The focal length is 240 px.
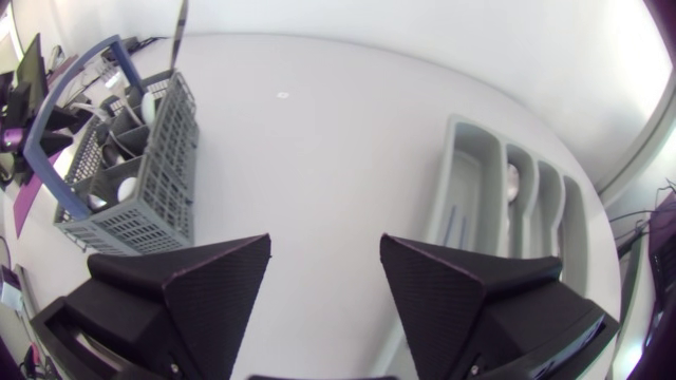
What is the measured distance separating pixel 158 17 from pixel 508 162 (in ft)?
3.778

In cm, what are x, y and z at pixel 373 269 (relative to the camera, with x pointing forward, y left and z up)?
(23.4, -4.7, -9.5)

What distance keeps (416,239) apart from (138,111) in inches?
14.64

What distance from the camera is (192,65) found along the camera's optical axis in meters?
0.487

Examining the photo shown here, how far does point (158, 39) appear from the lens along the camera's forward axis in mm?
677

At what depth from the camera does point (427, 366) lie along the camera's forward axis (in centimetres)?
6.0

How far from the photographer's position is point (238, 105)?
38.4cm

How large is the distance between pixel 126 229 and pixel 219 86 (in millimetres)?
355

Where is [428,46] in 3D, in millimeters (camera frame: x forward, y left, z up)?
(478, -239, 314)

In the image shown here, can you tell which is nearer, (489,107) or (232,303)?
(232,303)

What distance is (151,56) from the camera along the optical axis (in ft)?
1.884

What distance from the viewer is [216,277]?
0.062m

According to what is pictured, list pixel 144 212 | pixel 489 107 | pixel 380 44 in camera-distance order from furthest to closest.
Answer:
pixel 380 44, pixel 489 107, pixel 144 212

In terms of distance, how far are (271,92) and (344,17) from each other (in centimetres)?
29.3

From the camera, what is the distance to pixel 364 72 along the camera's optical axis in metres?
0.446

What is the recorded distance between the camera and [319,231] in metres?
0.258

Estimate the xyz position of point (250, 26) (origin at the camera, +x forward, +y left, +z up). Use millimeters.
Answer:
(584, 229, 448)

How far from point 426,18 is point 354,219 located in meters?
0.478

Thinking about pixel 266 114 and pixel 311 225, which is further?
pixel 266 114

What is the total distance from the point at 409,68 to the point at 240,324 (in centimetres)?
53.7

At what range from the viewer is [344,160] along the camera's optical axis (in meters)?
0.314

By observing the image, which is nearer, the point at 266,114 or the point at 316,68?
the point at 266,114

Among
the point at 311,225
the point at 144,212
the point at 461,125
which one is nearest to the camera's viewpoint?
the point at 144,212
